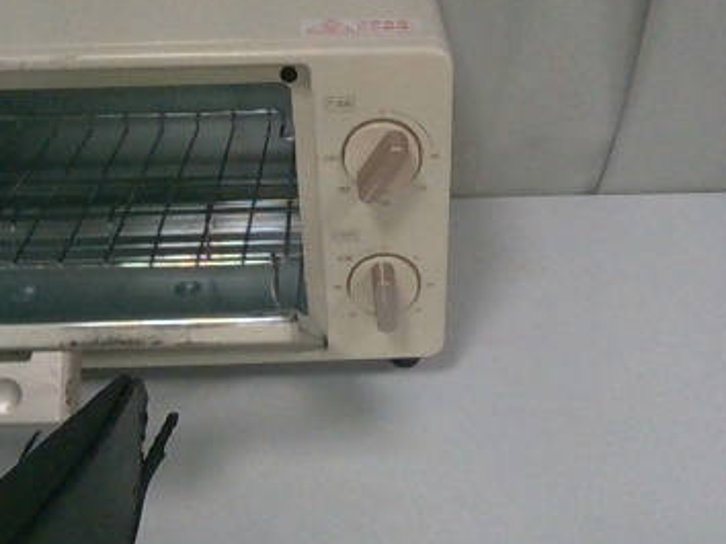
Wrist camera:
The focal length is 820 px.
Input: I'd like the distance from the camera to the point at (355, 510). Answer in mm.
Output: 409mm from the camera.
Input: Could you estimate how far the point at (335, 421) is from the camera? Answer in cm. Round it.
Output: Roughly 45cm.
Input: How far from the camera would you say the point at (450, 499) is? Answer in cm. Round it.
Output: Somewhere near 41cm.
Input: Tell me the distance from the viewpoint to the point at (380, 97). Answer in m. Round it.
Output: It's roughly 0.36m from the lens.
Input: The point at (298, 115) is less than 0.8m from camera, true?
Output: yes
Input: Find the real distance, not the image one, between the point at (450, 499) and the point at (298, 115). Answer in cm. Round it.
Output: Roughly 20cm.
